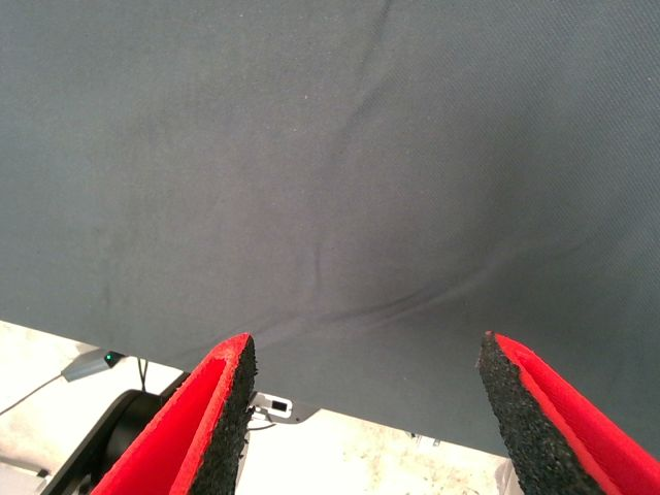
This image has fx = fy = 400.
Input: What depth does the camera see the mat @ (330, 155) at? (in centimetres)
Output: 18.1 cm.
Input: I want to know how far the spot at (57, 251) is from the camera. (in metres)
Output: 0.224 m.
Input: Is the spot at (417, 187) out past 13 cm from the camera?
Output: Yes.
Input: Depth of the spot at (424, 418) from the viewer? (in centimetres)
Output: 22.8 cm.
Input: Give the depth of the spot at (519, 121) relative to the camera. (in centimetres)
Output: 16.4 cm.
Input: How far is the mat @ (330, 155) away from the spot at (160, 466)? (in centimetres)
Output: 14.5 cm.
